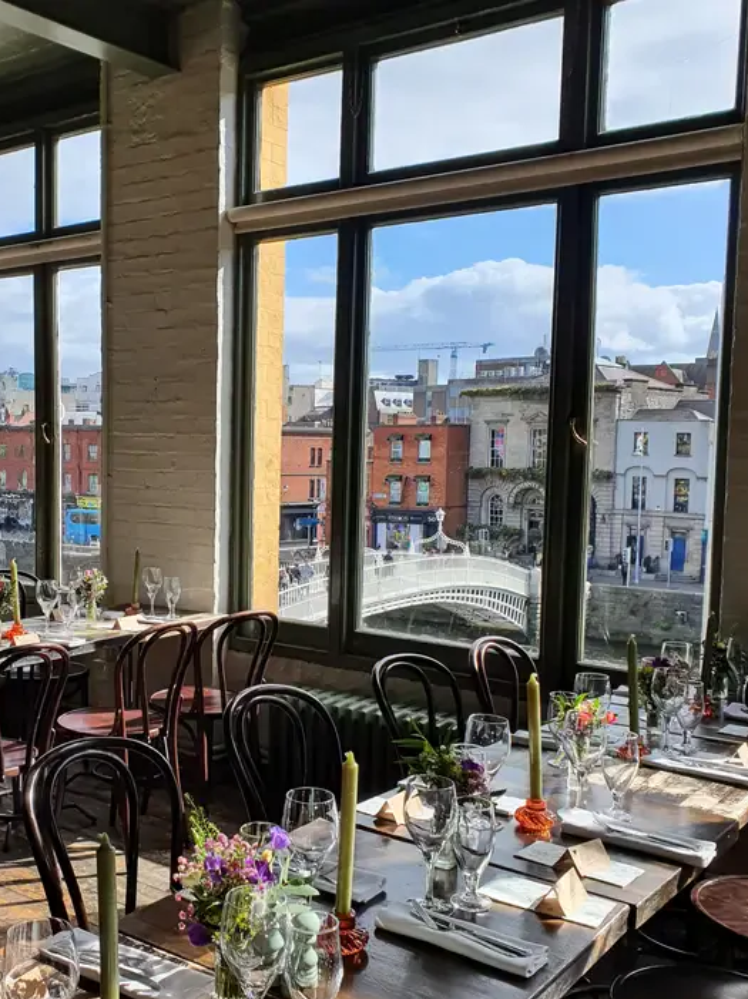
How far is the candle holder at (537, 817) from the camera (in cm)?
238.5
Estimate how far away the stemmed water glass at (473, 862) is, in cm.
189.6
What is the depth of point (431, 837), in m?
1.916
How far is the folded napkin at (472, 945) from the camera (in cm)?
178.4
